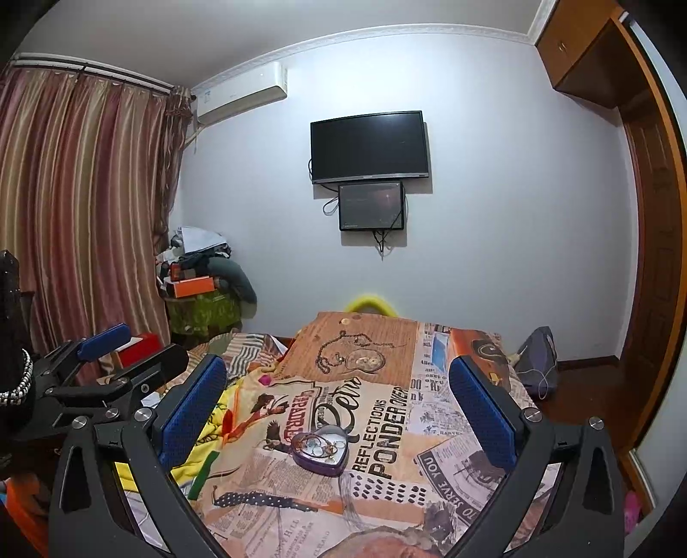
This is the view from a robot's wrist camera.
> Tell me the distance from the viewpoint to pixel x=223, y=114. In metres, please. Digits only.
1.77
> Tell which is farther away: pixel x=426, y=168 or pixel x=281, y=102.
pixel x=281, y=102
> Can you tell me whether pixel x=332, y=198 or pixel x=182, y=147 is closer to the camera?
pixel x=332, y=198
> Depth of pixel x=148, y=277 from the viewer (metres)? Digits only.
1.64
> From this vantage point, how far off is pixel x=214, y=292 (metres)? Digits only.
1.73
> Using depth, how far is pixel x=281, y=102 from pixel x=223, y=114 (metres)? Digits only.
0.57
